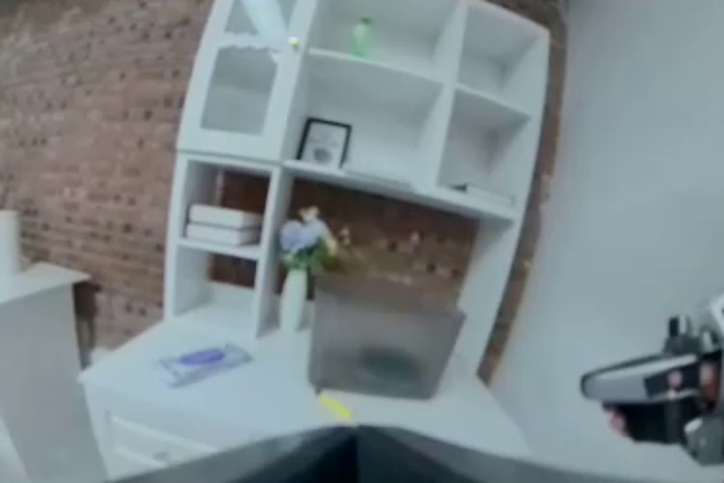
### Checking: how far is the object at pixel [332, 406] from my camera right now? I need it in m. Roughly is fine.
approximately 0.60 metres

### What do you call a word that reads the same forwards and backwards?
A word that reads the same in both directions is called a palindrome.

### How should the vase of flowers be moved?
Slowly, keeping it upright

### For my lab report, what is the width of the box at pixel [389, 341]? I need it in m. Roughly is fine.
approximately 0.33 metres

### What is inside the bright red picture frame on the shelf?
The picture frame on the shelf is black, not red, and what it holds is too blurry to make out.

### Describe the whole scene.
A white desk with a tall shelf unit stands against a brick wall, next to a plain pale wall. On the desk are a grey laptop-like object, flowers in a vase, a flat pack with purple on it and a small yellow item. The shelves hold a framed picture, a green bottle-like item and some stacked white boxes or books.

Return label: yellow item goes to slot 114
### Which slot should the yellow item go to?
The yellow item should go to slot 114.

